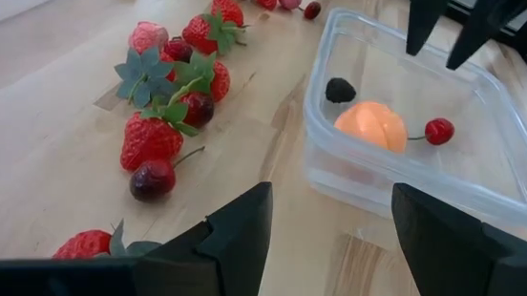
1. Which direction, right or left, would a robot push the red cherry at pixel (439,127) to get it to the dark berry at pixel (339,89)?
Left
2. Would a 20 inches forward shift leave the gripper's fingertips beyond the red cherry? (yes/no)
Yes
3. Does a forward move of 4 inches leave the gripper's fingertips short of the dark berry? (yes/no)
Yes
